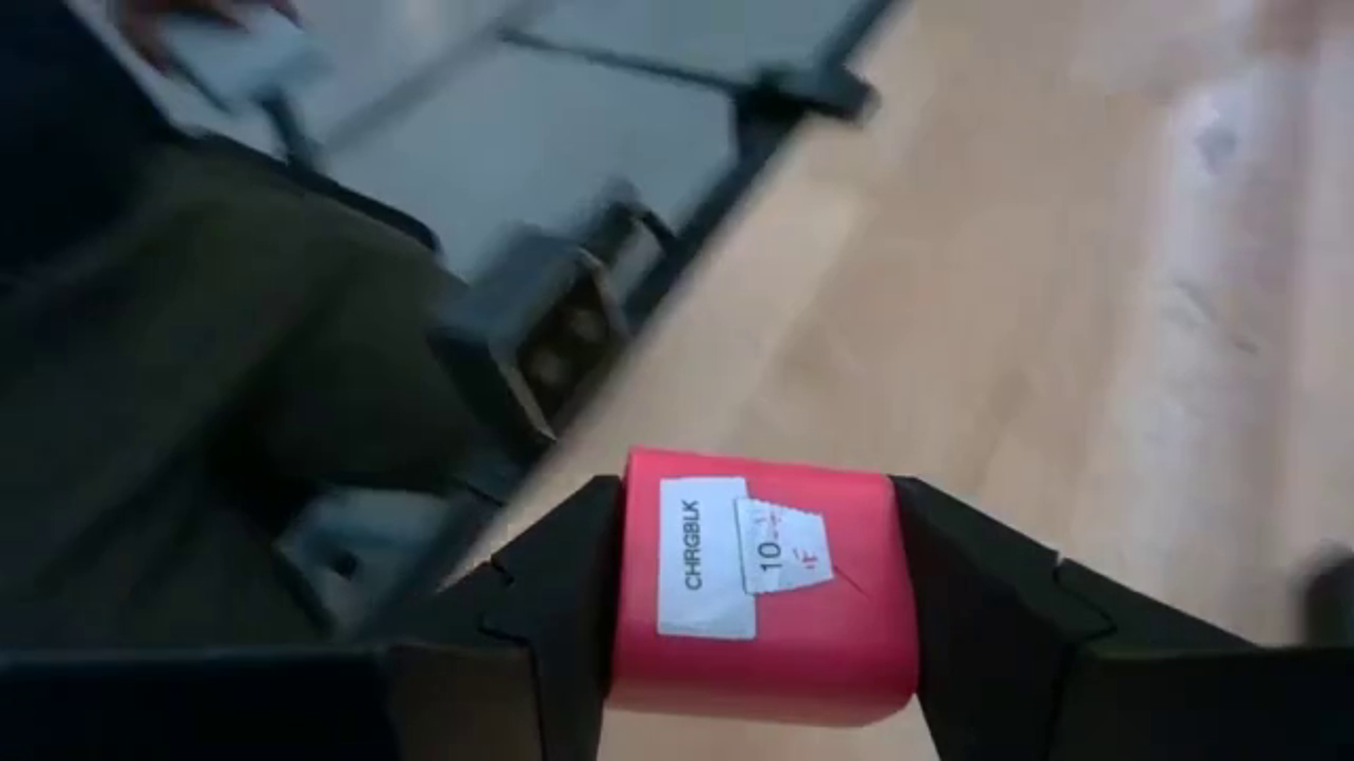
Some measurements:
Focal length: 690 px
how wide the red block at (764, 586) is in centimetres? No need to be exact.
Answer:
4 cm
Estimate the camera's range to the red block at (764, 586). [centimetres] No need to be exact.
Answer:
8 cm
